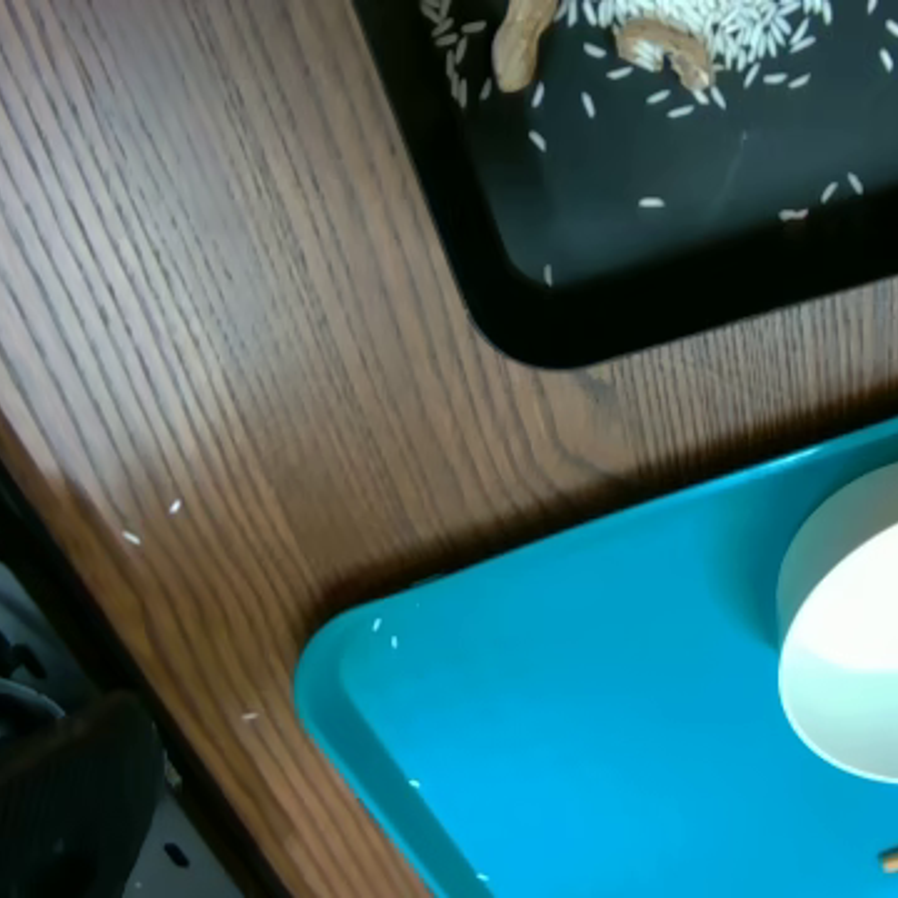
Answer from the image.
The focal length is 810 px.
> Give me the fingertip distance to the teal tray at [540, 712]. [cm] Round it. Spell it out.
twenty-five centimetres
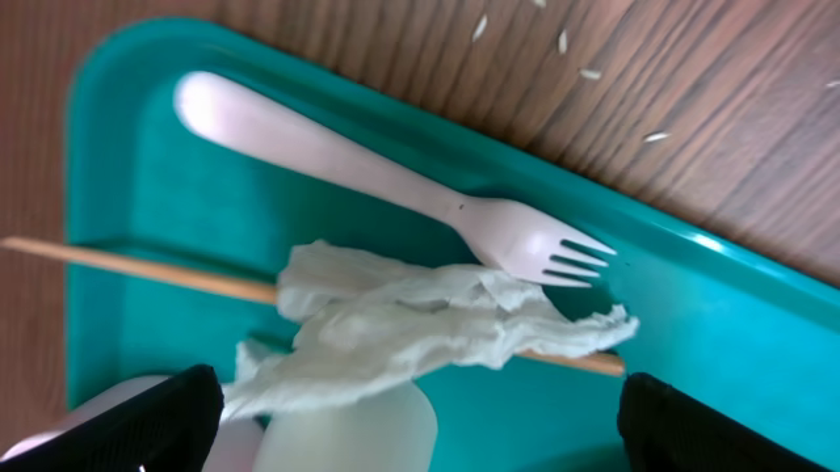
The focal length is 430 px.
> Give me the fingertip distance to the thin wooden stick at [601, 362]. [cm] Round it. Spell it out.
ten centimetres
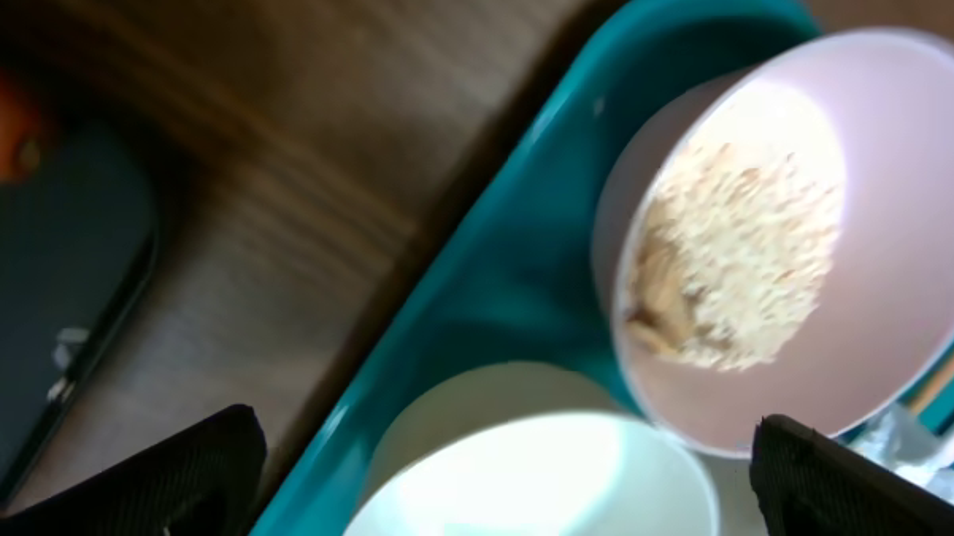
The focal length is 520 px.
> Give me the fingertip distance to the teal tray at [499, 306]. [cm] Round it. Spell it out.
eight centimetres
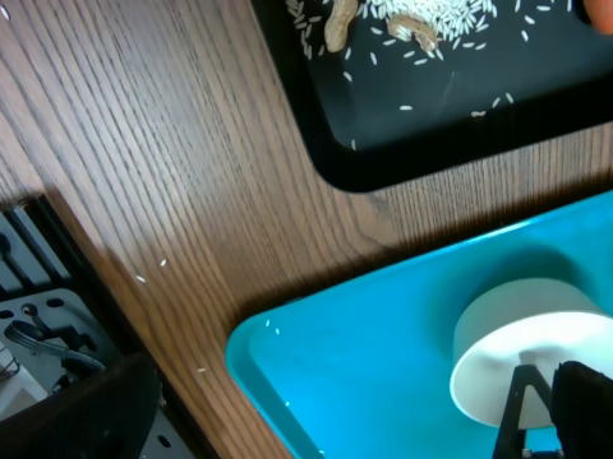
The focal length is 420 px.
> Give me the fingertip distance to the teal tray at [339, 358]. [cm] Round it. Spell it out.
twenty-four centimetres
